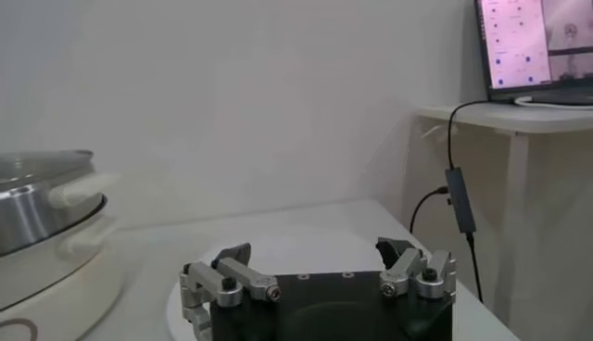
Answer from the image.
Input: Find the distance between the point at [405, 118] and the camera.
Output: 73.7 cm.
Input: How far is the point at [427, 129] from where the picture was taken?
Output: 74.2 cm.
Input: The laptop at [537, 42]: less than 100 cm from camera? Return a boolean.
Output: True
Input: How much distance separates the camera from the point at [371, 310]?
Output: 13.2 cm.
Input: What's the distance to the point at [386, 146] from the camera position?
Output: 75.2 cm.
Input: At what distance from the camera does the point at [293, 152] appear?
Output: 72.7 cm.
